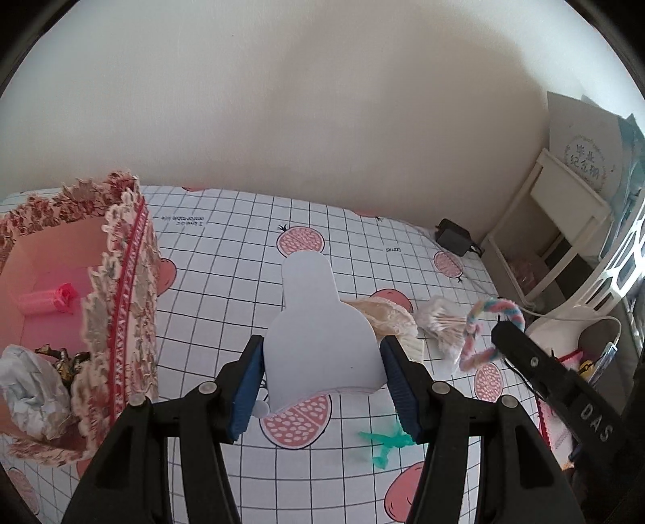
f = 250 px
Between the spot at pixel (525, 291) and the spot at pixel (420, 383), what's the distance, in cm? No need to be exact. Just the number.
55

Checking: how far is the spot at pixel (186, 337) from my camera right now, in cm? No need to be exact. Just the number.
21

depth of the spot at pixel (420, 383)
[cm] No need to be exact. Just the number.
8

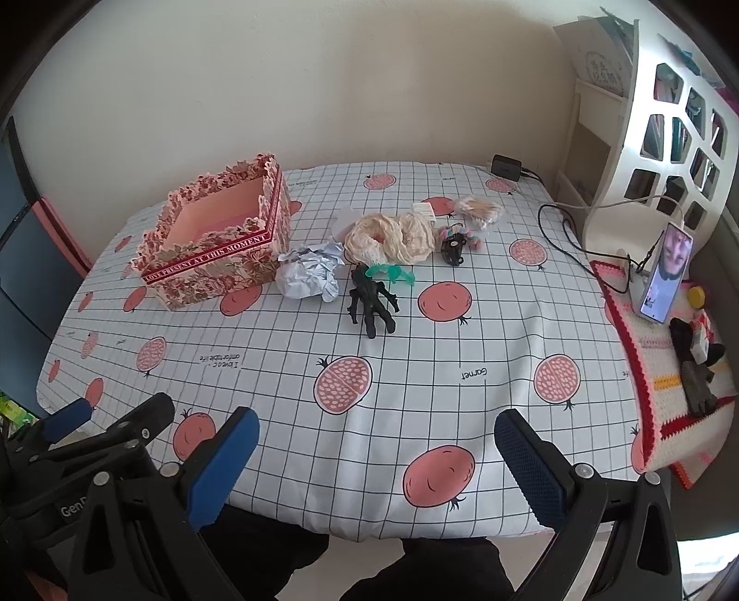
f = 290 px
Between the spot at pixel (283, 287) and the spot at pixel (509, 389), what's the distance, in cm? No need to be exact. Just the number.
30

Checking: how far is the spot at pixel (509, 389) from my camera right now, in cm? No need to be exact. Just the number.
28

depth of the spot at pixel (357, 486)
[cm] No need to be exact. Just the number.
25

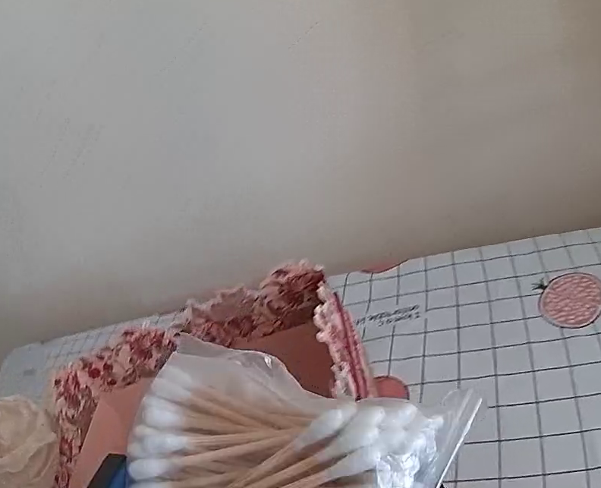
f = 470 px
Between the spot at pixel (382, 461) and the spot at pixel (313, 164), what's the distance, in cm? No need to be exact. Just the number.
46

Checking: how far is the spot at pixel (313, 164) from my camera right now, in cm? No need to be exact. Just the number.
53

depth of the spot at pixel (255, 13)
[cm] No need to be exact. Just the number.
45

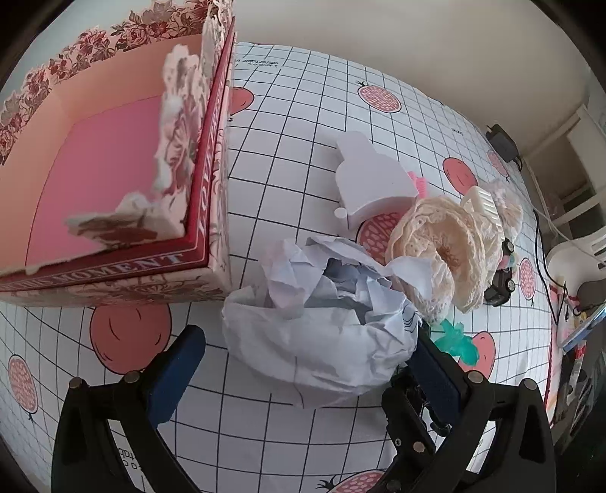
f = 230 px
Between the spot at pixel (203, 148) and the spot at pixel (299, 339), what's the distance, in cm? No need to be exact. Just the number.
7

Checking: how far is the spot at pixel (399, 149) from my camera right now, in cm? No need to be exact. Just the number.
21

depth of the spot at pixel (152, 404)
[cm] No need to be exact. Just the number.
6

